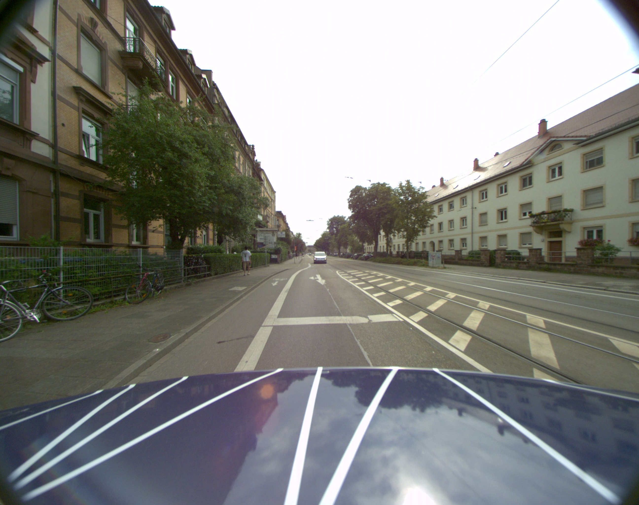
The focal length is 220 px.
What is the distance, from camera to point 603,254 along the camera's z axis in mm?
14414

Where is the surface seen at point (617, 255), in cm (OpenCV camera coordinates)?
(2142, 0, 1622)

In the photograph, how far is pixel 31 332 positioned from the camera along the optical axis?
414 cm

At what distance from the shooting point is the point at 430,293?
9.10 meters

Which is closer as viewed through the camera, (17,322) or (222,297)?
(17,322)

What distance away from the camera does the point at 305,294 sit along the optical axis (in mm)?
8731

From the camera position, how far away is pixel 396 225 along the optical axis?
106ft

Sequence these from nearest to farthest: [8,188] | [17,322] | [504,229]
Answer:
[17,322] → [8,188] → [504,229]

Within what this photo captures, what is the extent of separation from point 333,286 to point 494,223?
2626cm

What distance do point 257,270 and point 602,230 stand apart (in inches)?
1049

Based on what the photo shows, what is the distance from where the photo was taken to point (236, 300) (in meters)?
7.42

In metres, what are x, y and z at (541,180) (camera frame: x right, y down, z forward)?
(21.09, -7.07, 21.38)

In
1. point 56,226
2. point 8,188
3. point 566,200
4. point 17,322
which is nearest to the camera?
point 17,322

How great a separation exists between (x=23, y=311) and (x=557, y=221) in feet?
99.9

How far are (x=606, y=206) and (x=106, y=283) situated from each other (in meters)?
29.4

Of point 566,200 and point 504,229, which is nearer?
point 566,200

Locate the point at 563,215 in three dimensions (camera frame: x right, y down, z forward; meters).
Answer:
(20.98, -3.40, 19.42)

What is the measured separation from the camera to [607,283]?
36.3ft

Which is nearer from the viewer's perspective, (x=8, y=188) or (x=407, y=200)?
(x=8, y=188)

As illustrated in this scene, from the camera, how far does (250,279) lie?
12.6 m

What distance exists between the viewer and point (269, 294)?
8911 mm

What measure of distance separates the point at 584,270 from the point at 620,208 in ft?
25.4

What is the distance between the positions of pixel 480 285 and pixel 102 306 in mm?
14544
